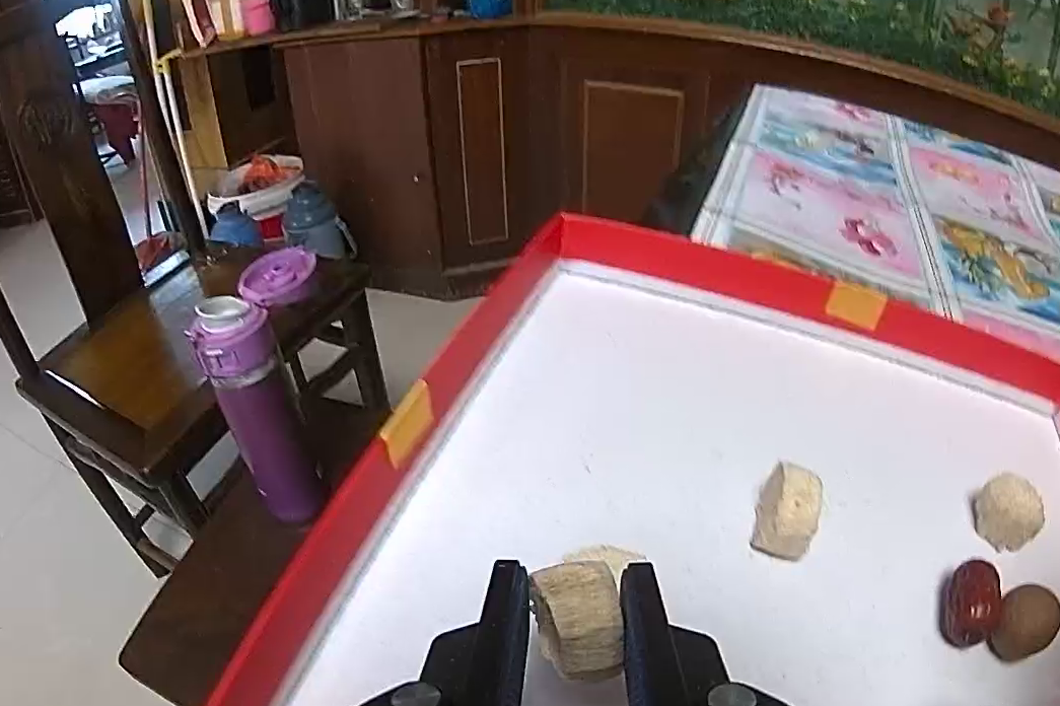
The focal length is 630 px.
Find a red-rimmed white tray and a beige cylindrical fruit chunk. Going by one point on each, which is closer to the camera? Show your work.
Red-rimmed white tray: at (633, 378), depth: about 22.8 cm
Beige cylindrical fruit chunk: at (791, 498), depth: about 16.3 cm
Comparison: 16.3 < 22.8
Answer: beige cylindrical fruit chunk
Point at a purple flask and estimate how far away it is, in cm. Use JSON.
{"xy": [233, 342], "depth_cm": 38.7}
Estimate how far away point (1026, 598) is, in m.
0.14
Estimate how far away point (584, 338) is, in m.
0.24
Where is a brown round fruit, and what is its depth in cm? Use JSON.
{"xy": [1034, 617], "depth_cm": 14.0}
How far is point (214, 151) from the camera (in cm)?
157.5
